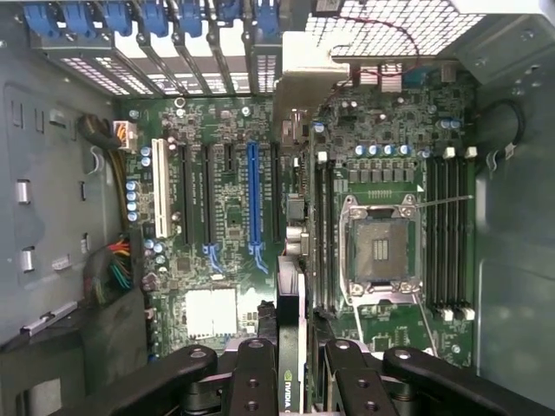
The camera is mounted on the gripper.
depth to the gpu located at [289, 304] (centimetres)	13
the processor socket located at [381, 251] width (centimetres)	8
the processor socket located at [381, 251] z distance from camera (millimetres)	318
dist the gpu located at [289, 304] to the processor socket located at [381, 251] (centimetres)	21
